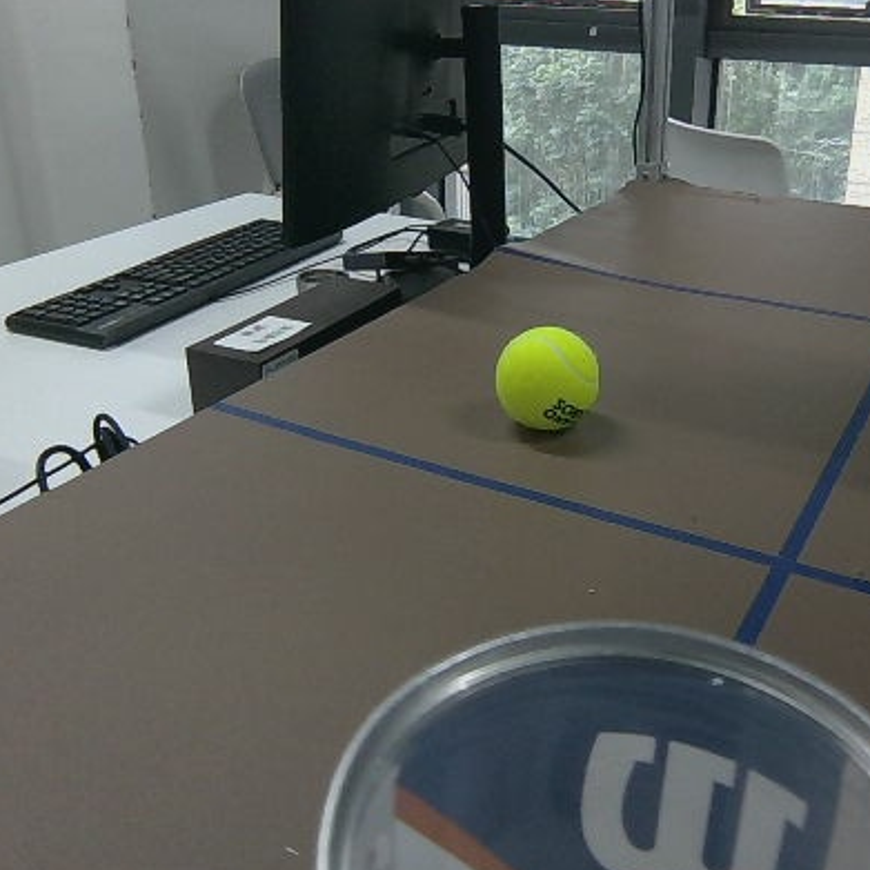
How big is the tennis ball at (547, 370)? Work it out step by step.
Real size ~ 6.6 cm
Opposite edges: (547, 328), (547, 430)
Size in the image = 430 - 328 = 102 px
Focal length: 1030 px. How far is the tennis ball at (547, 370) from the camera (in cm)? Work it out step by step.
Depth = focal length * real size / size in the image = 1030 * 6.6 / 102 = 66.6 cm
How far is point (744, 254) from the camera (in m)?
1.054
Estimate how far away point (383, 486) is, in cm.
61.6
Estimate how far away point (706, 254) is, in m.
1.052
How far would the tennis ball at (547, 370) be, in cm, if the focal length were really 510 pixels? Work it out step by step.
Depth = focal length * real size / size in the image = 510 * 6.6 / 102 = 33.0 cm
